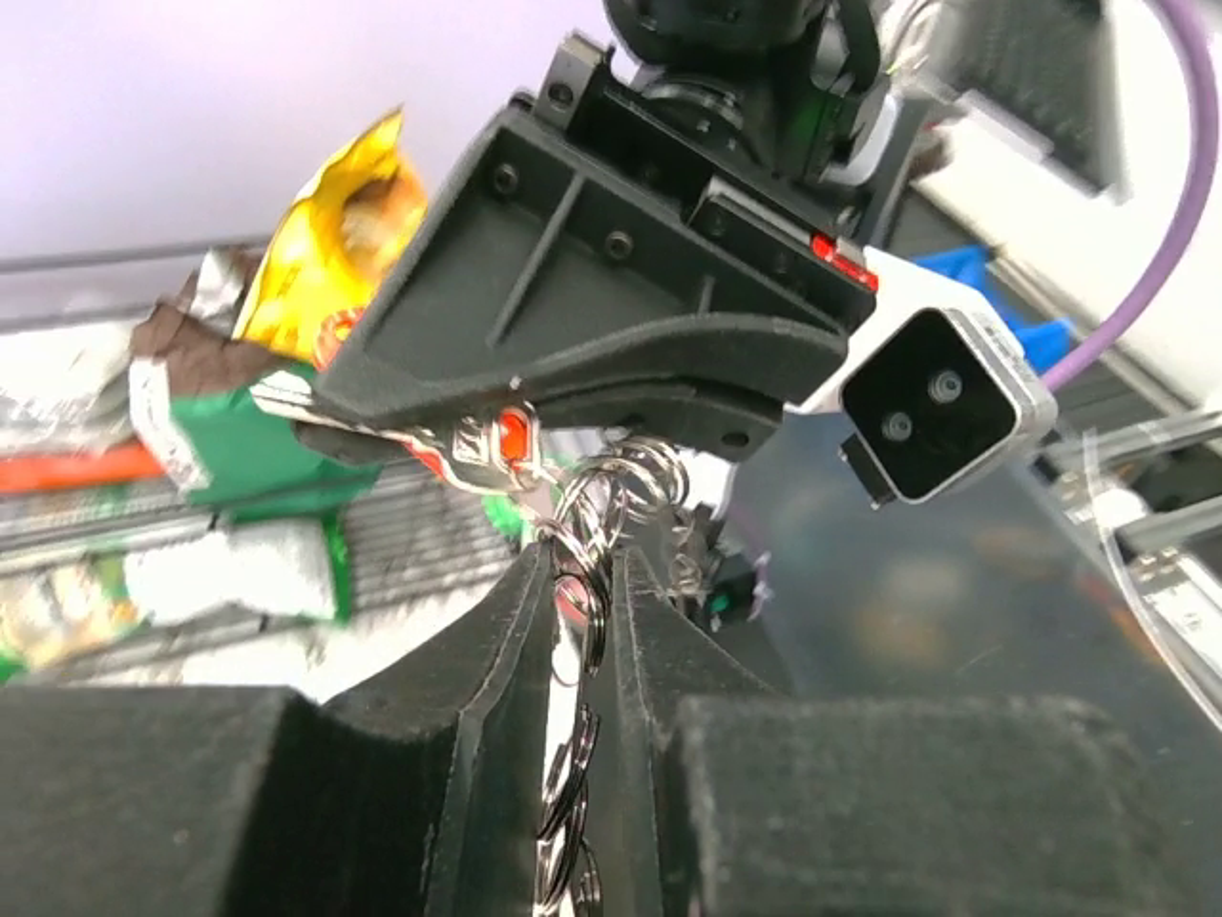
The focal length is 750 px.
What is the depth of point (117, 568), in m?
0.519
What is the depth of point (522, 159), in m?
0.165
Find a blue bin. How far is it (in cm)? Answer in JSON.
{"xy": [1045, 342], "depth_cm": 80.7}
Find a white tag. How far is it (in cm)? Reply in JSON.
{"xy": [155, 425], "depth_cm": 42.8}
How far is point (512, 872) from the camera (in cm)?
8.6
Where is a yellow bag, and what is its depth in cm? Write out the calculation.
Pixel: (350, 224)
Edges: (269, 347), (397, 150)
Apparent size = √((397 - 269)² + (347 - 150)²) = 235 px
Actual size ≈ 14.7 cm
Depth = focal length · actual size / apparent size = 750 · 14.7 / 235 = 46.9 cm
